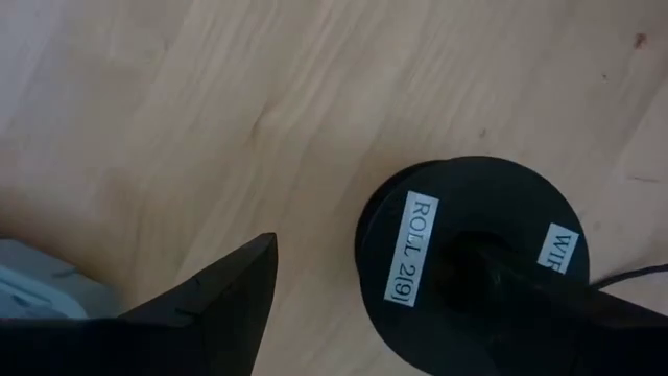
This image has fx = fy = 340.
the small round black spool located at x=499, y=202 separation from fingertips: 4.2 cm
